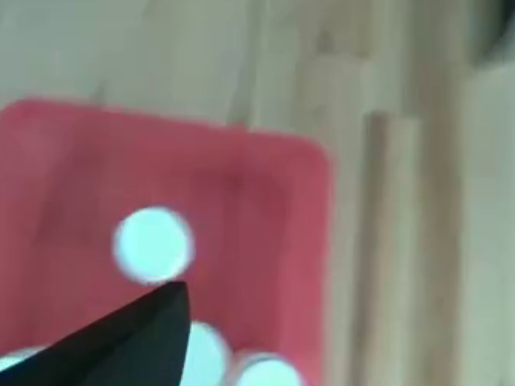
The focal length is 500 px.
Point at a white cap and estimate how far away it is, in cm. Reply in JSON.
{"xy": [150, 238], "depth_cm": 25.9}
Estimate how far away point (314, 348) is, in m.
0.342
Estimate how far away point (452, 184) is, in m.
0.393
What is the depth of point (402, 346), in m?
0.358
